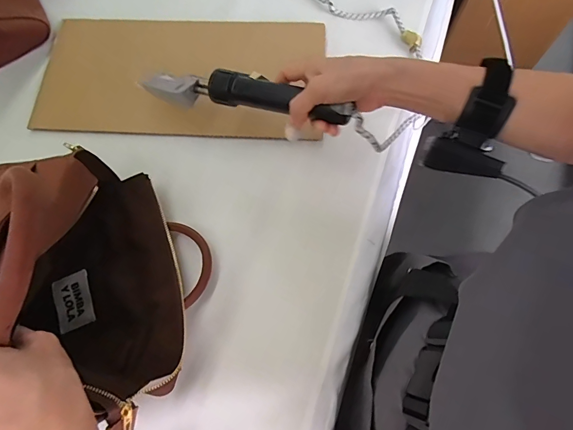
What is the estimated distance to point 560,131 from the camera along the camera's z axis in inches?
11.93

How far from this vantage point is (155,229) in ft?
1.410

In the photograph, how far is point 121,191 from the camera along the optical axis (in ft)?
1.447

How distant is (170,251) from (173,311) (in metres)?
0.069

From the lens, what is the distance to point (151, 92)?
47.7cm

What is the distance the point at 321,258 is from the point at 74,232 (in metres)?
0.289

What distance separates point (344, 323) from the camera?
41.5 cm

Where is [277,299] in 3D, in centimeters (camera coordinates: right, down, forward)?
(-1.0, 9.7, 42.5)

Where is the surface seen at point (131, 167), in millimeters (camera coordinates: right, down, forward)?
(-185, -56, 444)

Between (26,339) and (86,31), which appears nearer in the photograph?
(26,339)

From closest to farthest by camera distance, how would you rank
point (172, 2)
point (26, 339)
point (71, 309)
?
point (26, 339)
point (71, 309)
point (172, 2)

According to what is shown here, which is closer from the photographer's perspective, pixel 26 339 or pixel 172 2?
pixel 26 339

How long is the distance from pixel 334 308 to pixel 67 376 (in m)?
0.267

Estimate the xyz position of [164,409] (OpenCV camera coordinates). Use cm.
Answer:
(-12.3, 19.5, 37.5)

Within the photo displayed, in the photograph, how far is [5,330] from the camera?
23.7 cm

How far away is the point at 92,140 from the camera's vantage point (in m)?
0.477

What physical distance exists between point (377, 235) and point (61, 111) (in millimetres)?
445

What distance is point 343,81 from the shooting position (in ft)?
1.135

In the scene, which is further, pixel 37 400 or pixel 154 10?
pixel 154 10

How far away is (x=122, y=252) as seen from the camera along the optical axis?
16.76 inches

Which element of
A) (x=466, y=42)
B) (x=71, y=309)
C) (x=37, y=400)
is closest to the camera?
(x=37, y=400)

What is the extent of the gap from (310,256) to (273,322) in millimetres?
86

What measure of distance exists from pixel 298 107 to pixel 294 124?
0.067ft
